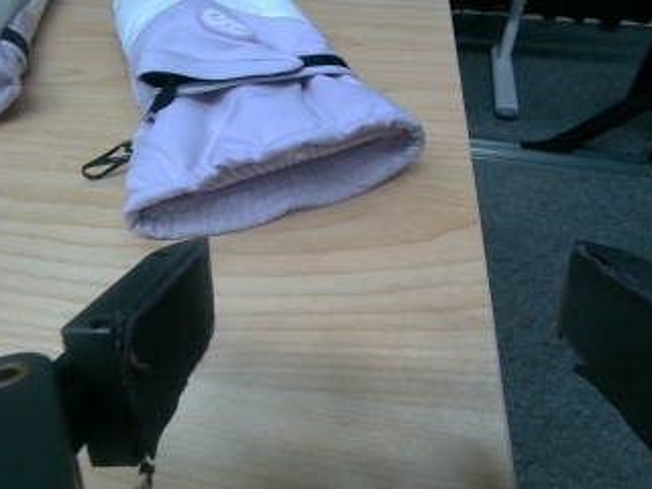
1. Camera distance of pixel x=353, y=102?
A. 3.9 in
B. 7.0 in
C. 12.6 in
B.
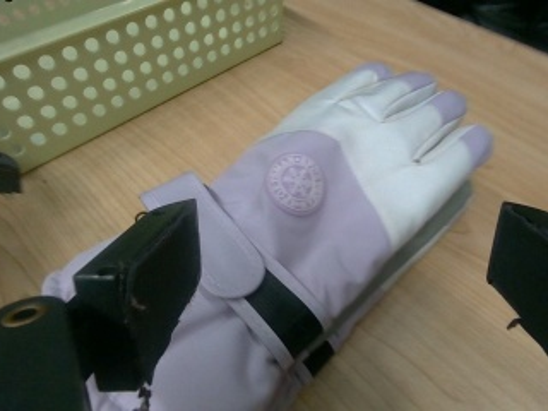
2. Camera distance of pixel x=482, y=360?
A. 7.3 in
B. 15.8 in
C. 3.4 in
A.
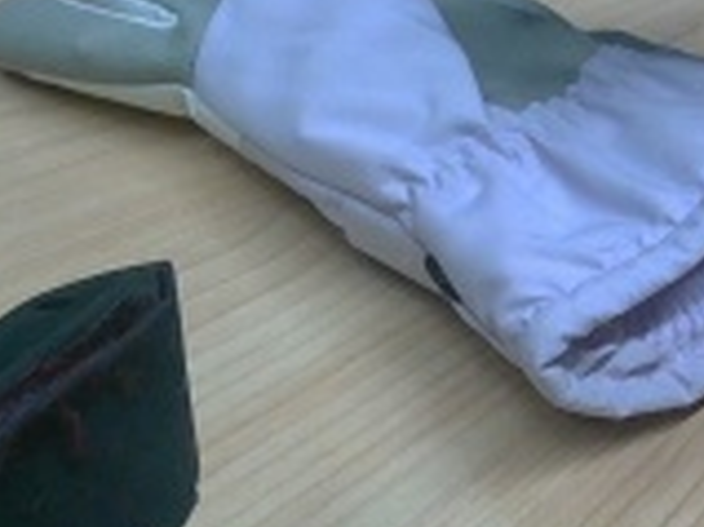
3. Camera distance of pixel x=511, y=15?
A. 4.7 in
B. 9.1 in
B.
